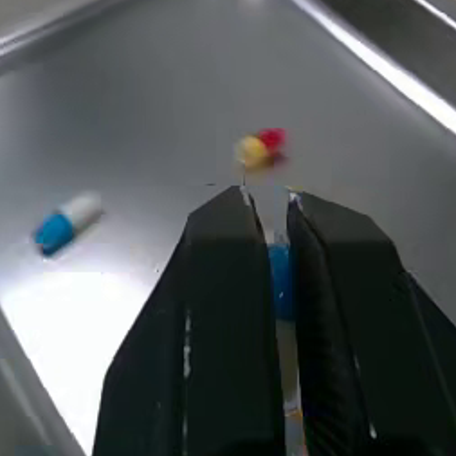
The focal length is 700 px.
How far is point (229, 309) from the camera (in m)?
0.069
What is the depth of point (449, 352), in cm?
6.7
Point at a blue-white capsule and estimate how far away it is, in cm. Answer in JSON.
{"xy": [78, 211], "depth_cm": 22.1}
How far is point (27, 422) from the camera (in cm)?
17.7
